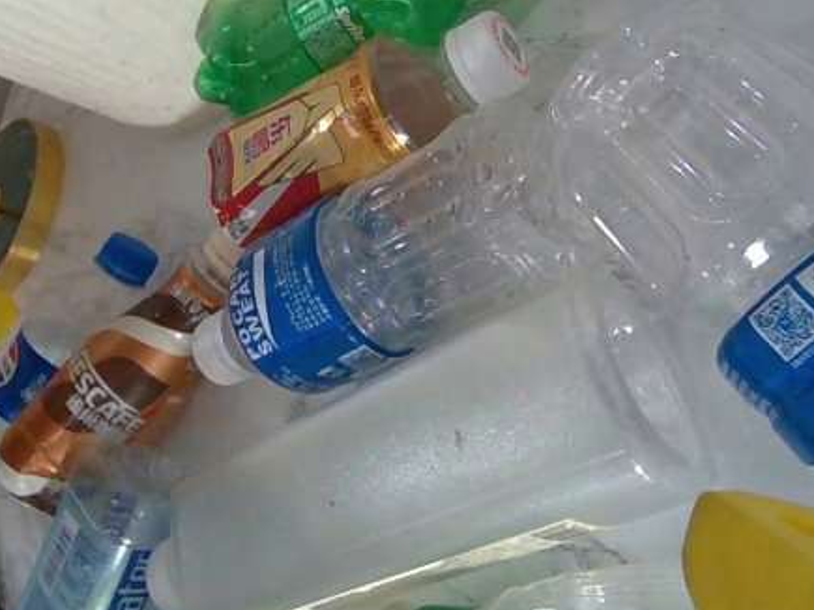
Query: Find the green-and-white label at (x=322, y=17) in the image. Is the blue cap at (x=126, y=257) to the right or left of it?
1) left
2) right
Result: 1)
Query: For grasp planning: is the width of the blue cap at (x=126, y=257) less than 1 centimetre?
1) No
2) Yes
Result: 1)
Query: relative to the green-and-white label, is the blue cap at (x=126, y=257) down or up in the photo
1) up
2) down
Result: 2)
